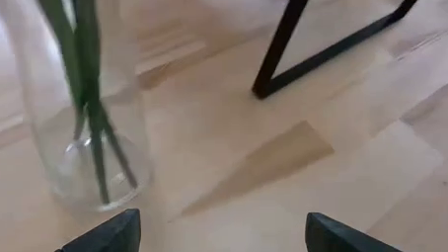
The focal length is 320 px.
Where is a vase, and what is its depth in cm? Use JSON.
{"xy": [94, 165], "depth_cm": 18.8}
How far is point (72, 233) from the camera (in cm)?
16.9
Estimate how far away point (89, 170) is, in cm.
18.8
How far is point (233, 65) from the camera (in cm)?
24.4
